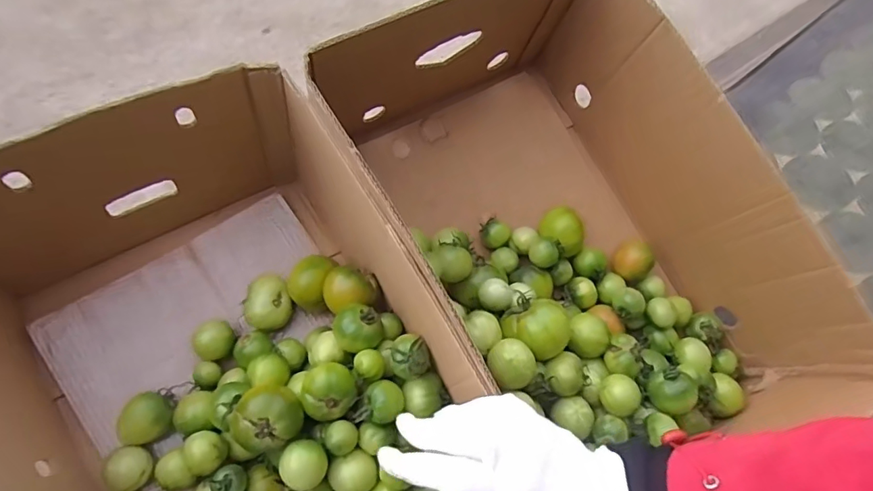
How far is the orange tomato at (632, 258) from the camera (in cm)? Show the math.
Edges: (611, 261), (655, 261)
Real size ~ 5.4 cm
Size in pixels = 655 - 611 = 44 px
Focal length ~ 520 px
Depth = focal length * real size / size in pixels = 520 * 5.4 / 44 = 63.8 cm
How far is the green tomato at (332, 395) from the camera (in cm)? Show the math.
Edges: (328, 362), (328, 421)
Real size ~ 5.5 cm
Size in pixels = 421 - 362 = 59 px
Depth = focal length * real size / size in pixels = 520 * 5.5 / 59 = 48.5 cm
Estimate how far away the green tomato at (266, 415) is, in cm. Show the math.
Edges: (228, 419), (304, 419)
Real size ~ 6.9 cm
Size in pixels = 304 - 228 = 76 px
Depth = focal length * real size / size in pixels = 520 * 6.9 / 76 = 47.2 cm
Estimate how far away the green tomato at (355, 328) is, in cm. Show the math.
Edges: (332, 329), (383, 329)
Real size ~ 5.1 cm
Size in pixels = 383 - 332 = 51 px
Depth = focal length * real size / size in pixels = 520 * 5.1 / 51 = 52.0 cm
